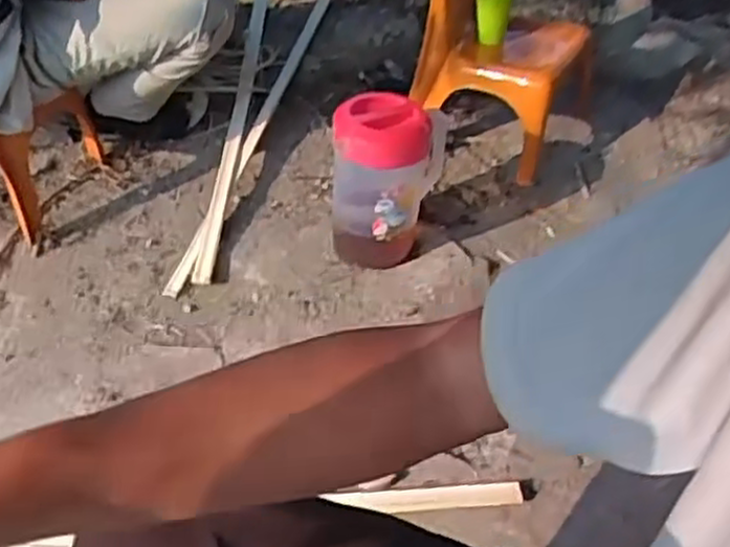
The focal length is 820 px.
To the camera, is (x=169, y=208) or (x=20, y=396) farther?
(x=169, y=208)

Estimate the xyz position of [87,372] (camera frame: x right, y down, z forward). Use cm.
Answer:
(-42.0, 15.1, 123.1)

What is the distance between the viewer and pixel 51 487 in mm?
327

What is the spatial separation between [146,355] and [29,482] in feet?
3.17

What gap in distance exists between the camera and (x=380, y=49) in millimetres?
2025

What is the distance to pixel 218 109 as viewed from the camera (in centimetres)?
177.7

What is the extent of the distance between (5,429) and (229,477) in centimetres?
91.9

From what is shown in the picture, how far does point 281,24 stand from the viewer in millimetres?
1927

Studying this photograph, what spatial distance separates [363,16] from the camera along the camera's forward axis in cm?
203.3

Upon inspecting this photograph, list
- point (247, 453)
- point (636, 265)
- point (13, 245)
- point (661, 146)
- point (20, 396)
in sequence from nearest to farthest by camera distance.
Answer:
point (636, 265) < point (247, 453) < point (20, 396) < point (13, 245) < point (661, 146)

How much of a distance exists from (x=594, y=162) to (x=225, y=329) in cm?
89.9

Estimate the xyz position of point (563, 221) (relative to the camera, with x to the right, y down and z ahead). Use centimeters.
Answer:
(39.7, -10.5, 165.2)

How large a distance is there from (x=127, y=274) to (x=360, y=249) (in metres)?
0.41

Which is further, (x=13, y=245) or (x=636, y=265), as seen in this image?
(x=13, y=245)

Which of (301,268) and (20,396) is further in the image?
(301,268)

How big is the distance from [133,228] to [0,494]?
4.111 feet

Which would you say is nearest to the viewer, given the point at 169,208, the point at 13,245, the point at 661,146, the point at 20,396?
the point at 20,396

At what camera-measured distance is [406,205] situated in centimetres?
143.0

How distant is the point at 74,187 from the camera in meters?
1.60

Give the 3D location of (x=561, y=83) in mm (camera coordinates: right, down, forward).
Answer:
(439, -425, 1845)

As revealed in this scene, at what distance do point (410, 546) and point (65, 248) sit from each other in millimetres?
1106

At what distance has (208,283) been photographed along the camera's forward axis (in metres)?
1.40

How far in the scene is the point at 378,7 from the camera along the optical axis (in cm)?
204.8
